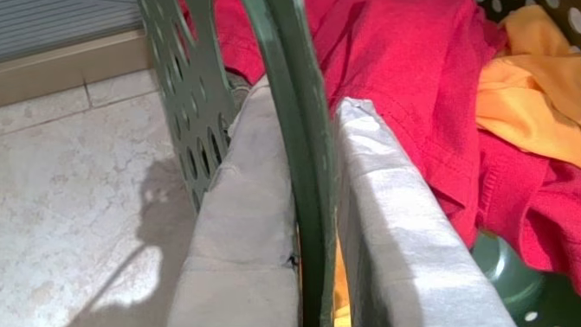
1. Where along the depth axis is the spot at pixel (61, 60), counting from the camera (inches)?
22.7in
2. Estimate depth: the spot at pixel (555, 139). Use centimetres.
23.1cm
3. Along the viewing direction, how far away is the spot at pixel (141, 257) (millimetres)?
720mm
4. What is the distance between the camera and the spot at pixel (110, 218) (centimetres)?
72.3cm
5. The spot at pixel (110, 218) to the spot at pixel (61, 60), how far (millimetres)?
232mm
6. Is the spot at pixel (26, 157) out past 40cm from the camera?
Yes
